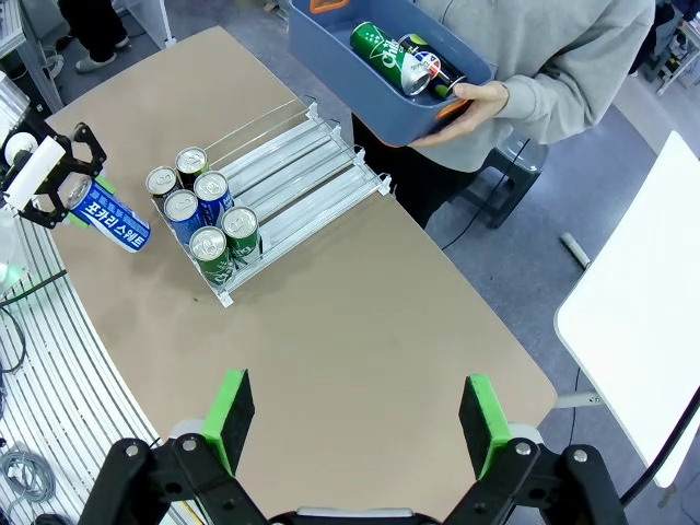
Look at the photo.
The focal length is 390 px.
Input: Is the green can at (x=238, y=223) too broad to fit between fingers with a 3 in opening?
Output: No.
Input: Relative to the blue plastic bin at (x=375, y=98), is the green can at (x=238, y=223) on the left or the right in the image?
Output: Left.
Input: Given the black can at (x=443, y=90), is the rack at (x=290, y=170) left or right of it in the image?
Output: Left.
Input: Where is the blue plastic bin at (x=375, y=98) vertically in the frame compared to the green can at (x=238, y=223), up or down?
Output: Up.
